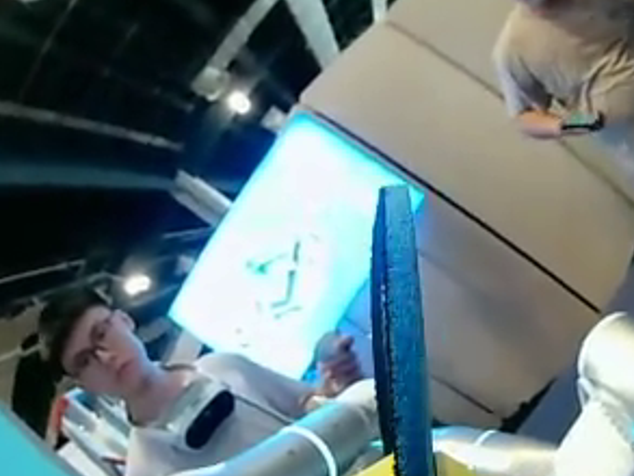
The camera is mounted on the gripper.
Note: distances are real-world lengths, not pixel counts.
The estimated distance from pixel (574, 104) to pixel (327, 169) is 1.02 m.
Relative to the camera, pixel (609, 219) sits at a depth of 1.92 m.
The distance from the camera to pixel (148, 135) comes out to 5.67 m.
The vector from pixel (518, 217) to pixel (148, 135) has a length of 5.08 m.
